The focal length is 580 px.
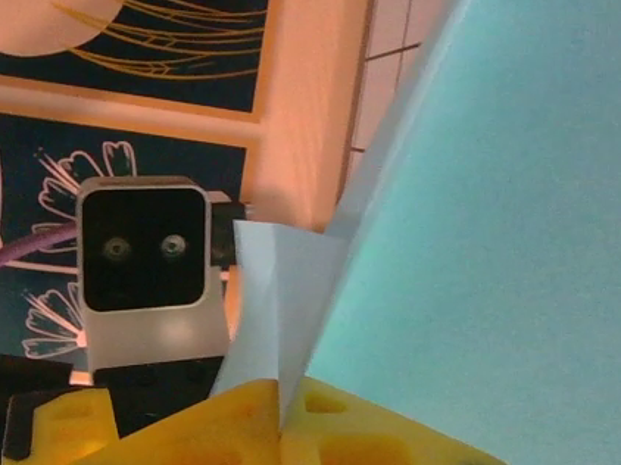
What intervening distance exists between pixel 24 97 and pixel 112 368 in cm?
56.3

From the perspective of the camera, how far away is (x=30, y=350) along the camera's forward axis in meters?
0.678

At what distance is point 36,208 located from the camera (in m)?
0.664

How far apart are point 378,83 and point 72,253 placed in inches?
15.73

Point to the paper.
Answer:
[559, 174]

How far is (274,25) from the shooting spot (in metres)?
0.682

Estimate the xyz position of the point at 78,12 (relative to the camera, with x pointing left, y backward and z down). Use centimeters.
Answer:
(26.6, -63.4, -25.3)

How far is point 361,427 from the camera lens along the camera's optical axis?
7.5 cm

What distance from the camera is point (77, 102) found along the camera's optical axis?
651 millimetres

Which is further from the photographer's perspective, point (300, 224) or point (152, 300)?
point (300, 224)

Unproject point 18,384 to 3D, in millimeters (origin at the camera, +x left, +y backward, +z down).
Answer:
(125, -242, 65)

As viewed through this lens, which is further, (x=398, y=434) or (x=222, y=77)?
(x=222, y=77)

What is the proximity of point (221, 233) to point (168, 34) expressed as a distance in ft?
1.761

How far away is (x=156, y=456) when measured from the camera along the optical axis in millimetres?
69

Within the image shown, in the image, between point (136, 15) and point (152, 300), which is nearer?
point (152, 300)

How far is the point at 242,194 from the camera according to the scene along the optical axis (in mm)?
714

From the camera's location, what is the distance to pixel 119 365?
0.185 m

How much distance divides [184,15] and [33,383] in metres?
0.522
